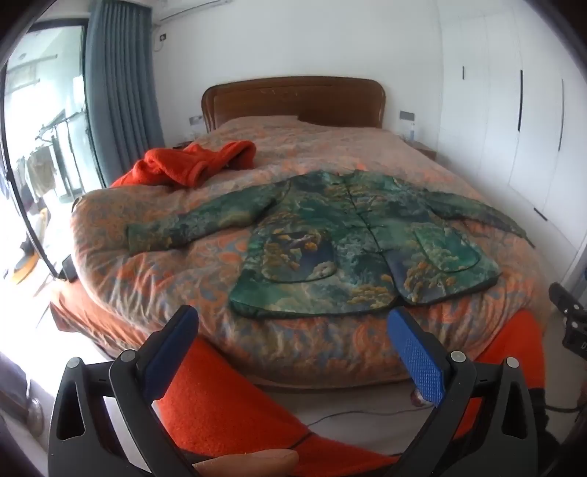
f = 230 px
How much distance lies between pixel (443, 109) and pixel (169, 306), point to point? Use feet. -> about 9.5 feet
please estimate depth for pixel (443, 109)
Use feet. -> about 5.8 feet
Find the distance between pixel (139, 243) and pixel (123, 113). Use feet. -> about 6.5 feet
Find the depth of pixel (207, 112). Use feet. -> about 6.1 feet
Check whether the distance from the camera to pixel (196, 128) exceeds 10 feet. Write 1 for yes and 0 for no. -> 0
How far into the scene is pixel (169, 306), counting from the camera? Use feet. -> about 1.2 feet
